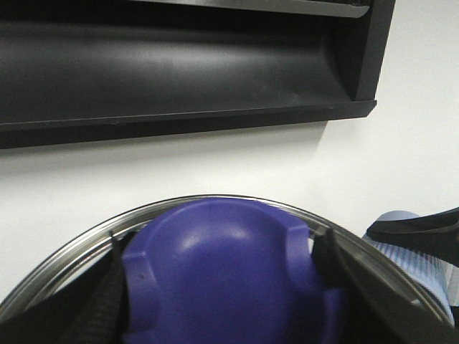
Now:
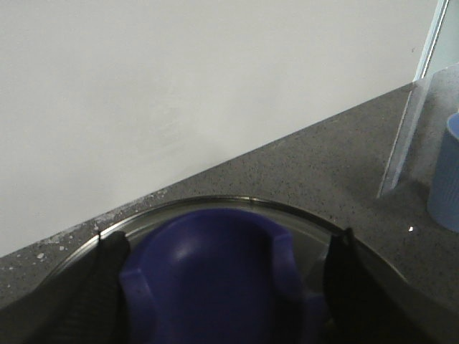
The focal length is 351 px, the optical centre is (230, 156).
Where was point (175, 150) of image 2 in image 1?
hidden
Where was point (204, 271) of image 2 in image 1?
moved
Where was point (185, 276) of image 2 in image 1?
on the gripper
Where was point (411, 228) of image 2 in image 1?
out of view
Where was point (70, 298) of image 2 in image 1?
on the gripper
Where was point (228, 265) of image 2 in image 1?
moved
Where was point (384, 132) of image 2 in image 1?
hidden
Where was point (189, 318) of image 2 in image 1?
on the gripper
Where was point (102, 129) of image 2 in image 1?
hidden
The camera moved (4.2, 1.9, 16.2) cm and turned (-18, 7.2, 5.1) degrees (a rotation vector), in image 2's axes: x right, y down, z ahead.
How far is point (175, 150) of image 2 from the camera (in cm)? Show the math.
Same point in image 1: hidden, so can't triangulate
Depth ≈ 41.7 cm
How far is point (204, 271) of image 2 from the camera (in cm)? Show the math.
Same point in image 1: it moved, so can't triangulate
Depth ≈ 9.9 cm
